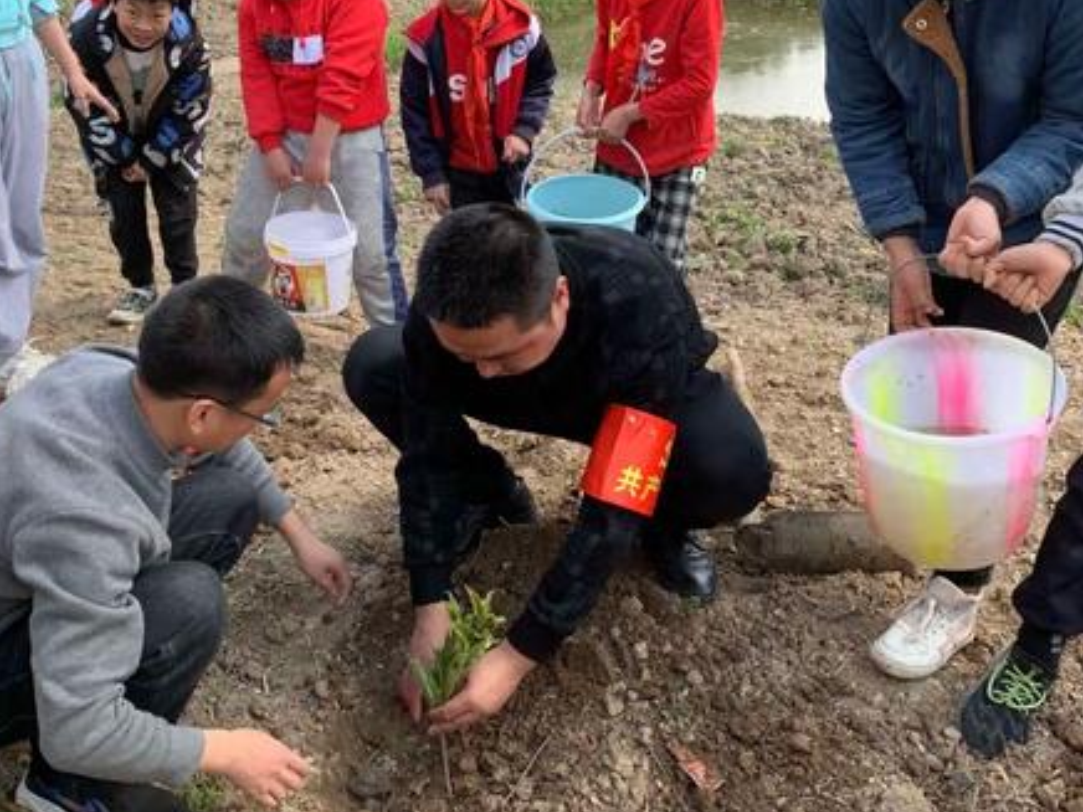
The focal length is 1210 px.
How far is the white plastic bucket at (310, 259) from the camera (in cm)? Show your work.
Opposite edges: (326, 185), (326, 318)
Actual span ≈ 39.1 cm
Span in the image = 318 − 185 = 133 px
Depth = focal length × actual span / span in the image = 1210 × 39.1 / 133 = 355.7 cm
